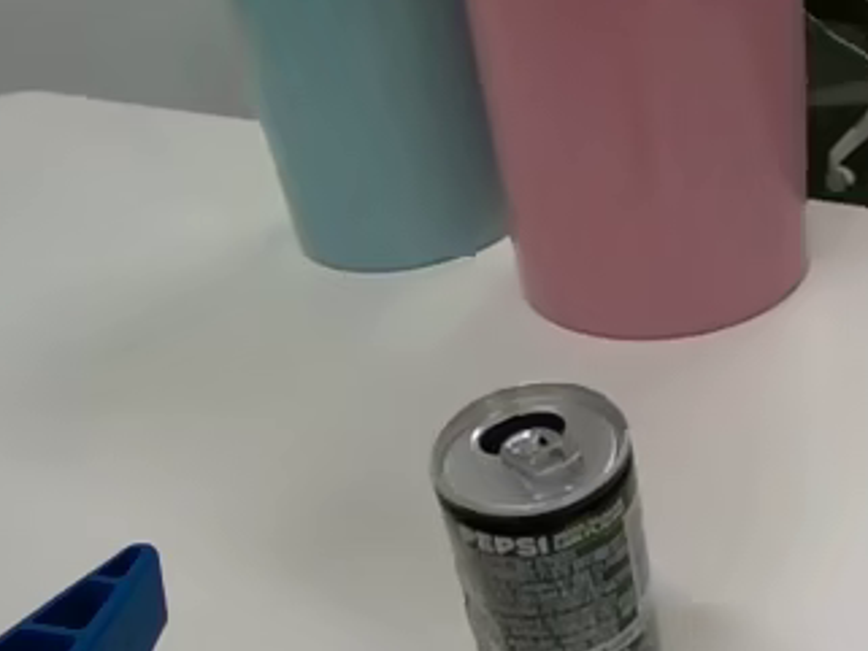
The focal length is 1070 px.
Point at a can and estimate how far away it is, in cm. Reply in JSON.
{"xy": [558, 584], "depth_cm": 26.3}
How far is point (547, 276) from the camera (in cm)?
51.4
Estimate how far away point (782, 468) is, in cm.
40.7
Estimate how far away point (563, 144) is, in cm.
46.2
